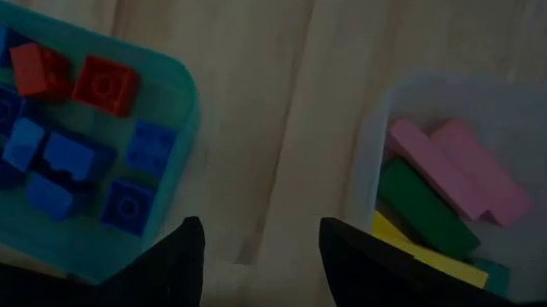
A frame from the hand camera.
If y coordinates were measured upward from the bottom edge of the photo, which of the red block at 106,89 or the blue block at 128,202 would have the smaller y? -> the blue block
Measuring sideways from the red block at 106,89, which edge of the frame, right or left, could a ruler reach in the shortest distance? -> left
